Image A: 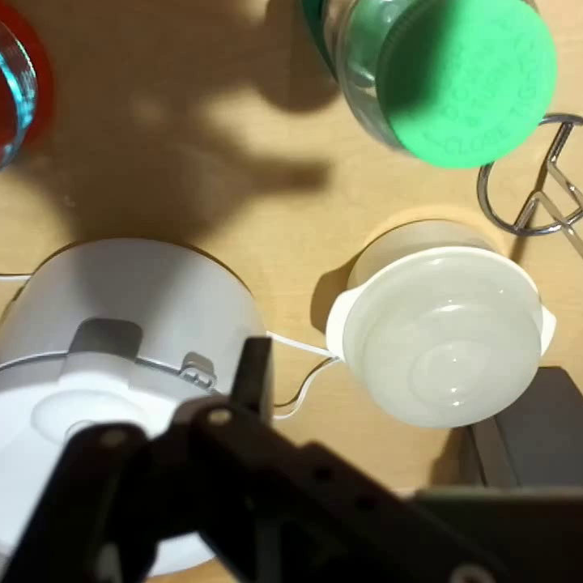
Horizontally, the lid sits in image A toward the right.
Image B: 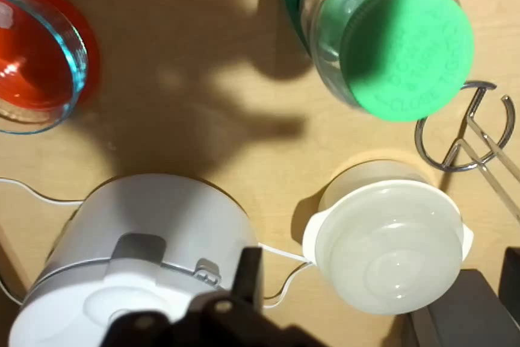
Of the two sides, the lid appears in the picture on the right.
